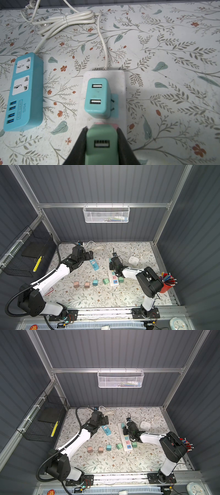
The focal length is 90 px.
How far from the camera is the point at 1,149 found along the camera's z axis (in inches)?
6.29

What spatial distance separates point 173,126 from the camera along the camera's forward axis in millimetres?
157

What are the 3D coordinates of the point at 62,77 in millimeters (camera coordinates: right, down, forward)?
(-111, -10, 208)

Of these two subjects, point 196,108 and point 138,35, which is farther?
point 138,35

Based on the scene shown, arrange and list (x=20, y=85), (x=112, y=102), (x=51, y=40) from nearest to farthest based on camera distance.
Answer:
(x=112, y=102), (x=20, y=85), (x=51, y=40)

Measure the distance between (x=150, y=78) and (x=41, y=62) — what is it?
10.30 inches

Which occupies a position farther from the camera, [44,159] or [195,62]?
[195,62]

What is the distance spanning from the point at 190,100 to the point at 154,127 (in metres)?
0.08

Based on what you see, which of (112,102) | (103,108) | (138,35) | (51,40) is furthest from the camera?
(51,40)

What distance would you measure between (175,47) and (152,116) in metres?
0.15

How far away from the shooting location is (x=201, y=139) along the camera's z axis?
14.9cm

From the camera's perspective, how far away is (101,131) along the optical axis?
0.08m

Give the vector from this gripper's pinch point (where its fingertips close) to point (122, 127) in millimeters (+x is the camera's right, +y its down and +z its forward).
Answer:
(25, 11, 39)

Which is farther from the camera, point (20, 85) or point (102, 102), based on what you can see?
point (20, 85)

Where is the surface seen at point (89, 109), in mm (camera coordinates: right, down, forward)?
(-23, 28, 100)

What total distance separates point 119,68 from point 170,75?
0.10m

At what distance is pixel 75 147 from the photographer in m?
0.07

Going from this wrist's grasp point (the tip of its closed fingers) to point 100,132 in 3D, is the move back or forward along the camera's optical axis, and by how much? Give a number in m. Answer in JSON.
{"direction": "back", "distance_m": 0.019}

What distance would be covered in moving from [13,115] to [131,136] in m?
0.21

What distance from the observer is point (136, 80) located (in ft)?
0.63

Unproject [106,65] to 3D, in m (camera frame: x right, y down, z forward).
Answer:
(-0.008, -0.035, 0.204)

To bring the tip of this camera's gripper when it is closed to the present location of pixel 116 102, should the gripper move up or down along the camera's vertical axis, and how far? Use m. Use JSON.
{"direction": "up", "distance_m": 0.019}

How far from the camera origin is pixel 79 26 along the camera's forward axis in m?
0.28

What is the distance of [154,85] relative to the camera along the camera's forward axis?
18.5 cm

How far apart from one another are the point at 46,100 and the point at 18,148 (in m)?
0.09

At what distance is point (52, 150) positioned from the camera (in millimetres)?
154

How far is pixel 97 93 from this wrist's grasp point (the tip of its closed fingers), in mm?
39
